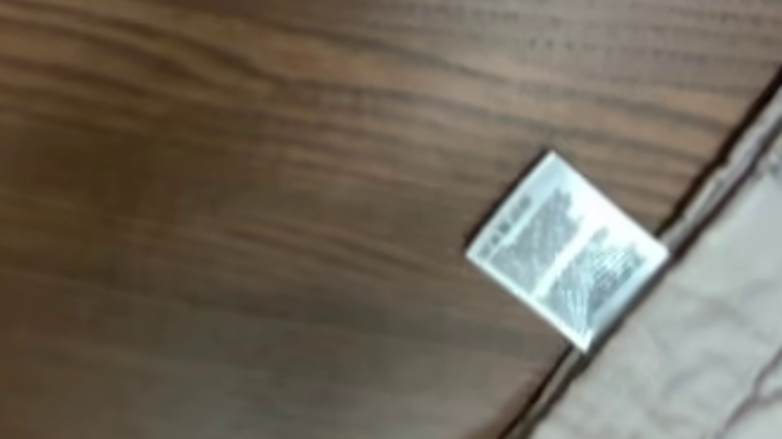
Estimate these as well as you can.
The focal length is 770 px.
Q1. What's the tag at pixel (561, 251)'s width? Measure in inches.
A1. 1.9 in

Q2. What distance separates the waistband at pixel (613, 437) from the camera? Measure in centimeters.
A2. 23.5 cm

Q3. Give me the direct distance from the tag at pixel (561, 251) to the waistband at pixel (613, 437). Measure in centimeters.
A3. 6.3 cm

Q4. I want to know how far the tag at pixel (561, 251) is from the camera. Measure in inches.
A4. 8.5 in

